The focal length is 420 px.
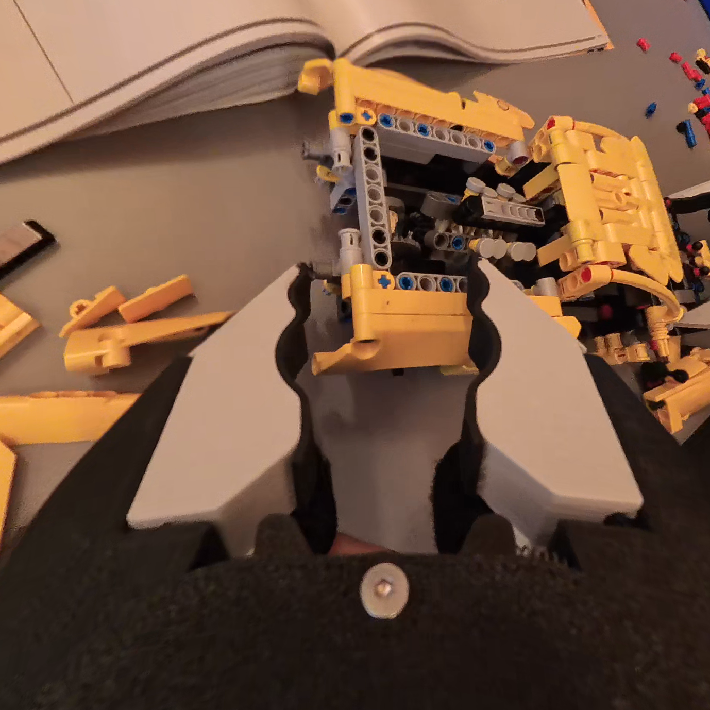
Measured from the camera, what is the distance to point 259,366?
0.301ft

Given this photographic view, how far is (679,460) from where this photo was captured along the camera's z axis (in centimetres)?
6.8

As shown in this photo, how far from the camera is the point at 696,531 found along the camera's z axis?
0.059 m

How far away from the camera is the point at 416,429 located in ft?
0.617

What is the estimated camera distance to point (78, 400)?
0.144 meters

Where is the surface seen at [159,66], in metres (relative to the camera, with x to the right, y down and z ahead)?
(-0.071, -0.107, 0.147)

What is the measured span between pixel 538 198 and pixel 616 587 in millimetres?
158

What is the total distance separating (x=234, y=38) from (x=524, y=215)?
0.429ft

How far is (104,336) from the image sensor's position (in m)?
0.141

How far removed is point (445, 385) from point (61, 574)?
0.156 m

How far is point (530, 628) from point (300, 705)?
25mm

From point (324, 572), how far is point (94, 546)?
0.109 feet

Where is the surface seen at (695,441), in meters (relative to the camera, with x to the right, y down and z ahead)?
(0.202, 0.049, 0.234)

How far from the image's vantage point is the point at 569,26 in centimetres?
26.5

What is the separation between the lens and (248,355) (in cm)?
9.5

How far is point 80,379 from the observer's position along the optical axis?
0.501ft

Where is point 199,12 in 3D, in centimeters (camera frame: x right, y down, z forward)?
(-5.8, -13.0, 14.7)
